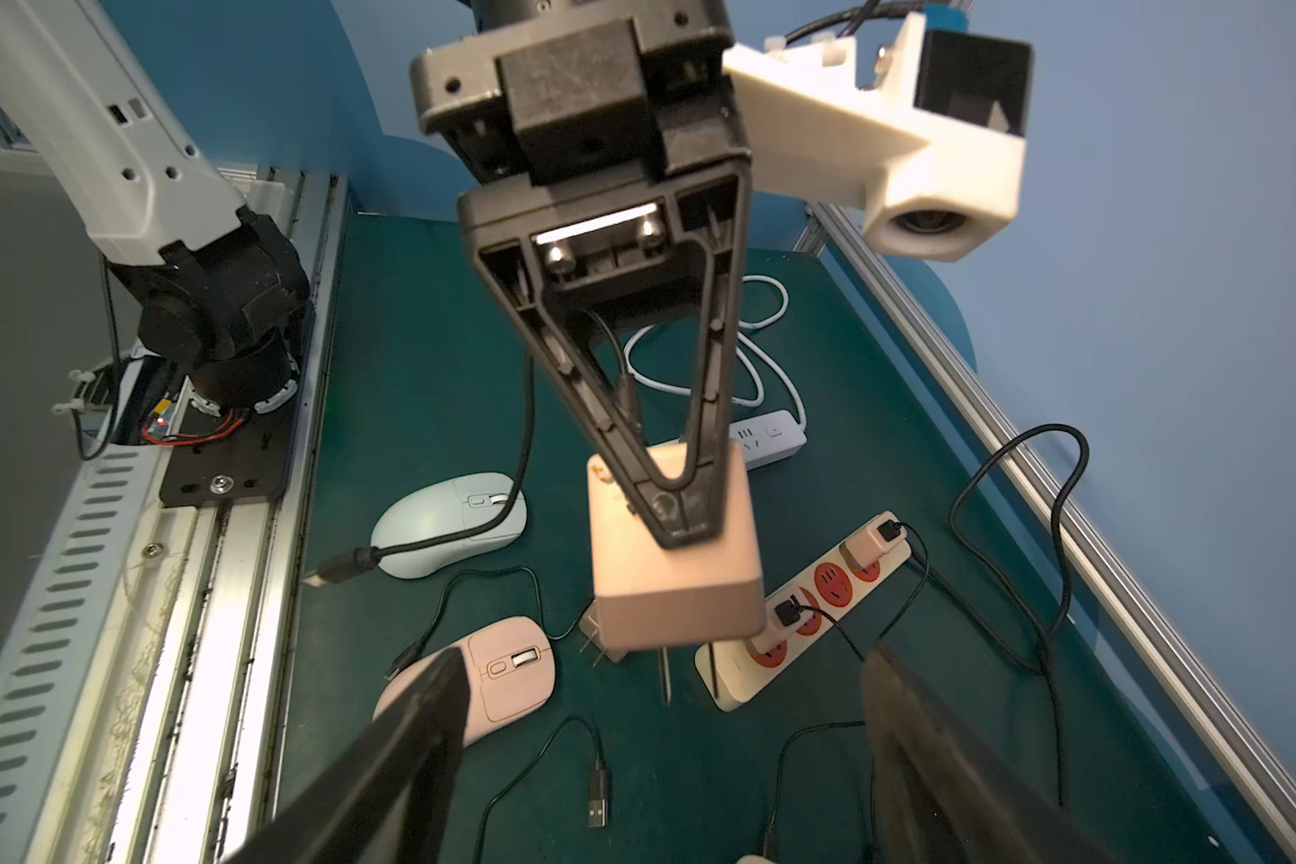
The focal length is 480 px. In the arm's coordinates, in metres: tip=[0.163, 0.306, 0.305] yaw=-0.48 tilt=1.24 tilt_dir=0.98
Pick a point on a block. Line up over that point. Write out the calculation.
Block: pixel (675, 585)
Where the gripper would land: (509, 835)
Offset right in the image ≈ 0.005 m
Offset up in the image ≈ 0.021 m
Image right, in the arm's axes = (cos(yaw), sin(yaw)) = (cos(-0.48), sin(-0.48)) = (0.887, -0.462)
Image up, in the arm's axes = (-sin(yaw), cos(yaw)) = (0.462, 0.887)
Move = offset right × image right + offset up × image up = 0.005 × (0.887, -0.462) + 0.021 × (0.462, 0.887) = (0.014, 0.016) m
Target = tip + move = (0.163, 0.306) + (0.014, 0.016) = (0.177, 0.322) m
Distance to move = √(0.014² + 0.016²) = 0.021 m
Lined up before moving (within 0.02 m)? 0.021 ≥ 0.02, so no
